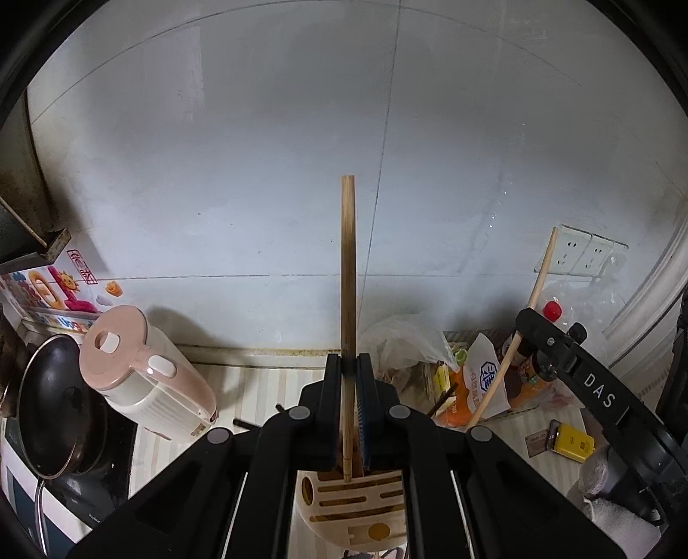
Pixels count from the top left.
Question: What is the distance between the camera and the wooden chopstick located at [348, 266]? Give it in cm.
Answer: approx. 12.2cm

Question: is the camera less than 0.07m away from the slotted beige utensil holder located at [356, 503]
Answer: no

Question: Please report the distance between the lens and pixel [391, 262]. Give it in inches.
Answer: approx. 12.3in

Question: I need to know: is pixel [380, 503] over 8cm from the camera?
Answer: yes

